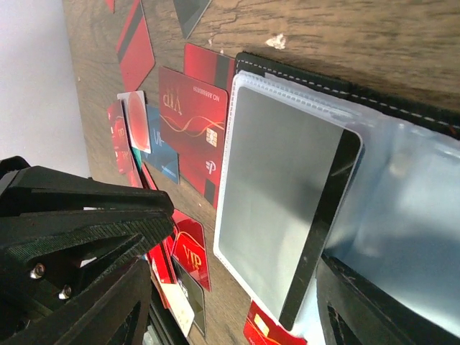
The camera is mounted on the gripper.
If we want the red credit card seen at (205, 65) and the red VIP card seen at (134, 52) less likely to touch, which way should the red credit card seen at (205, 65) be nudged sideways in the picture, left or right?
Right.
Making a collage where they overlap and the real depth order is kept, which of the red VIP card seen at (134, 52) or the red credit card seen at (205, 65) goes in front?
The red credit card.
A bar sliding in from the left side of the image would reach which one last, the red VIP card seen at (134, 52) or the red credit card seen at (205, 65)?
The red credit card.
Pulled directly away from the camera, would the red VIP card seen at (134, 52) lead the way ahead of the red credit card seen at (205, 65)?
Yes.
